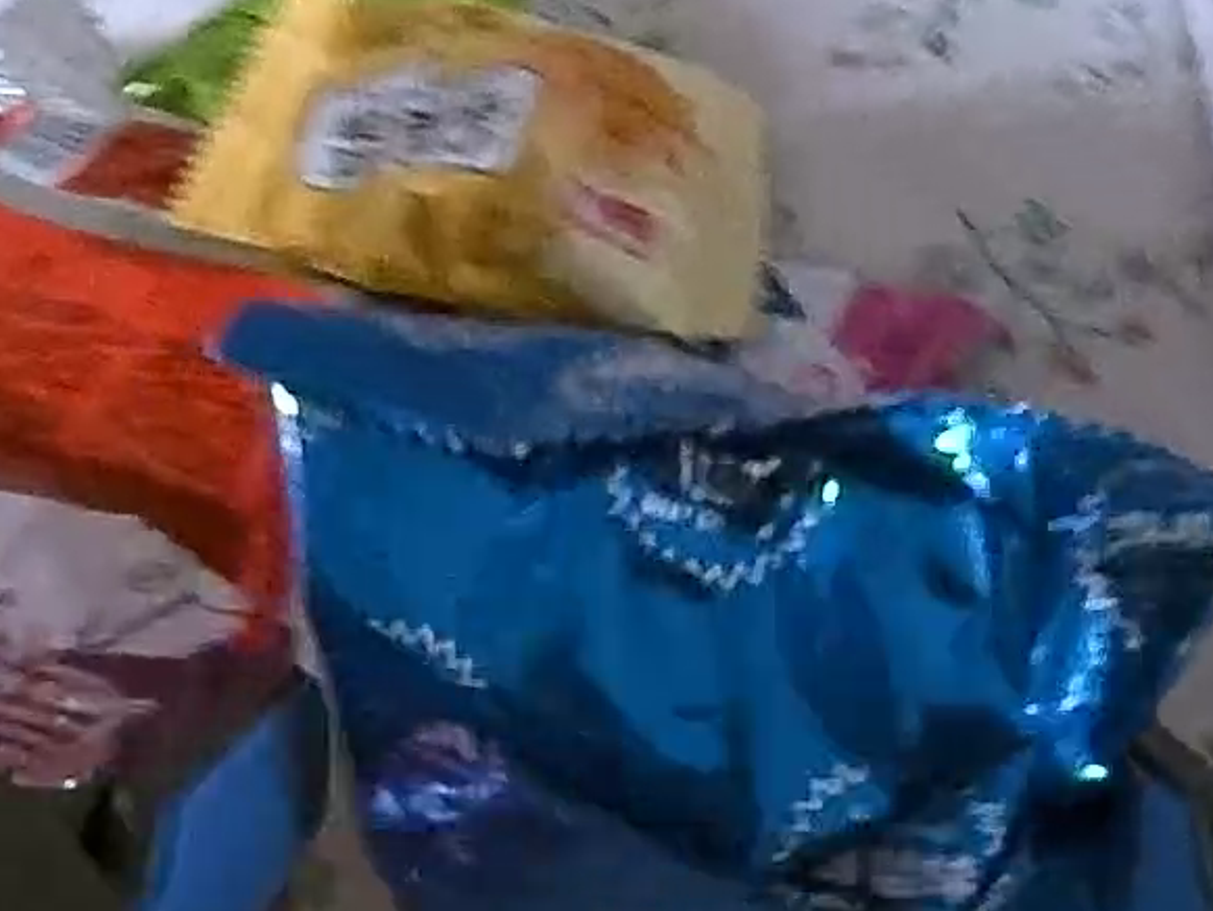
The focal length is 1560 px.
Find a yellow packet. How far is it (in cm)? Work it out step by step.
Position in the image: (474, 157)
Edge pixels: (233, 97), (763, 231)
Size in pixels = √((763 - 233)² + (231 - 97)²) = 547 px
Real size ≈ 8.5 cm
Distance from the camera = focal length · real size / size in pixels = 1560 · 8.5 / 547 = 24.2 cm
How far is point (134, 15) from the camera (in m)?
0.363
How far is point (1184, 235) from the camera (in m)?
0.237
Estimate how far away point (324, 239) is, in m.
0.215
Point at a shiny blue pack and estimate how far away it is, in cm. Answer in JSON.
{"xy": [742, 703], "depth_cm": 12.0}
